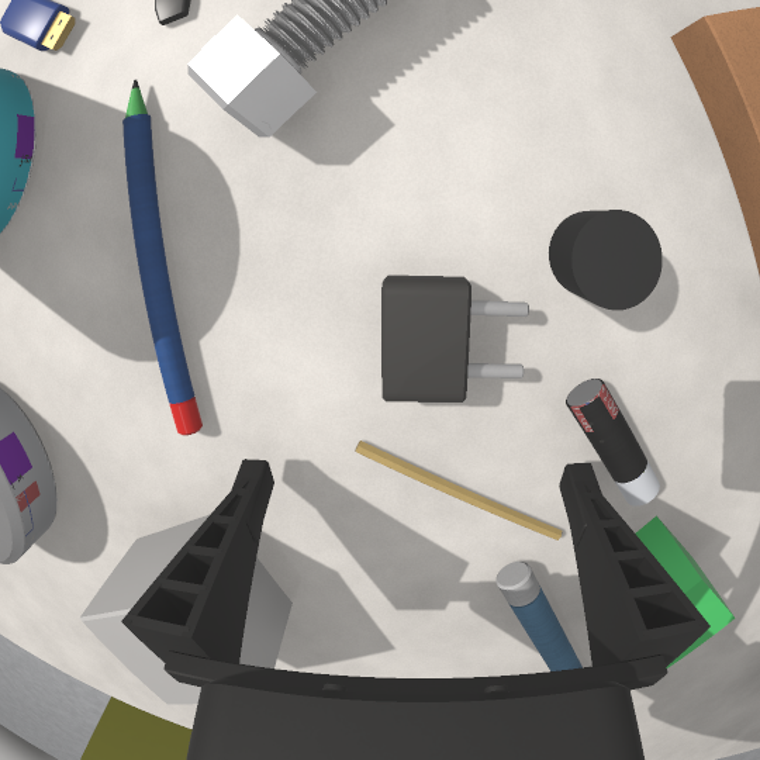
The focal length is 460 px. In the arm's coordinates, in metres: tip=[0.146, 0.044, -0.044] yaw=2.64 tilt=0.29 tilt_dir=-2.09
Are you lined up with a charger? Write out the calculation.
Charger: at (435, 338)
Spot straight below the gripper: (416, 459)
Gap right in the image ≈ 0.005 m
Gap up in the image ≈ 0.046 m
Image right, in the arm's axes = (cos(yaw), sin(yaw)) = (cos(2.64), sin(2.64)) = (-0.877, 0.481)
Image up, in the arm's axes = (-sin(yaw), cos(yaw)) = (-0.481, -0.877)
Move = gap right · image right + gap up · image up = 0.005 · (-0.877, 0.481) + 0.046 · (-0.481, -0.877) = (-0.027, -0.038) m
Target = tip + move = (0.146, 0.044) + (-0.027, -0.038) = (0.119, 0.006) m
Length of the move = √((-0.027)² + (-0.038)²) = 0.047 m
Lined up (within 0.02 m)? 0.047 ≥ 0.02, so no
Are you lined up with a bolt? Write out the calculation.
Bolt: at (262, 71)
Spot straight below the gripper: (416, 459)
Gap right in the image ≈ -0.038 m
Gap up in the image ≈ 0.117 m
Image right, in the arm's axes = (cos(yaw), sin(yaw)) = (cos(2.64), sin(2.64)) = (-0.877, 0.481)
Image up, in the arm's axes = (-sin(yaw), cos(yaw)) = (-0.481, -0.877)
Move = gap right · image right + gap up · image up = -0.038 · (-0.877, 0.481) + 0.117 · (-0.481, -0.877) = (-0.023, -0.121) m
Target = tip + move = (0.146, 0.044) + (-0.023, -0.121) = (0.123, -0.077) m
Length of the move = √((-0.023)² + (-0.121)²) = 0.123 m
Lined up (within 0.02 m)? 0.123 ≥ 0.02, so no
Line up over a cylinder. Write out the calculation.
Cylinder: at (607, 258)
Spot straight below the gripper: (416, 459)
Gap right in the image ≈ 0.050 m
Gap up in the image ≈ 0.071 m
Image right, in the arm's axes = (cos(yaw), sin(yaw)) = (cos(2.64), sin(2.64)) = (-0.877, 0.481)
Image up, in the arm's axes = (-sin(yaw), cos(yaw)) = (-0.481, -0.877)
Move = gap right · image right + gap up · image up = 0.050 · (-0.877, 0.481) + 0.071 · (-0.481, -0.877) = (-0.078, -0.038) m
Target = tip + move = (0.146, 0.044) + (-0.078, -0.038) = (0.068, 0.006) m
Length of the move = √((-0.078)² + (-0.038)²) = 0.087 m
Lined up before moving (within 0.02 m)? 0.087 ≥ 0.02, so no
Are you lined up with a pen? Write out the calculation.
Pen: at (156, 265)
Spot straight below the gripper: (416, 459)
Gap right in the image ≈ -0.082 m
Gap up in the image ≈ 0.069 m
Image right, in the arm's axes = (cos(yaw), sin(yaw)) = (cos(2.64), sin(2.64)) = (-0.877, 0.481)
Image up, in the arm's axes = (-sin(yaw), cos(yaw)) = (-0.481, -0.877)
Move = gap right · image right + gap up · image up = -0.082 · (-0.877, 0.481) + 0.069 · (-0.481, -0.877) = (0.039, -0.100) m
Target = tip + move = (0.146, 0.044) + (0.039, -0.100) = (0.185, -0.056) m
Length of the move = √(0.039² + (-0.100)²) = 0.107 m
Lined up (within 0.02 m)? 0.107 ≥ 0.02, so no
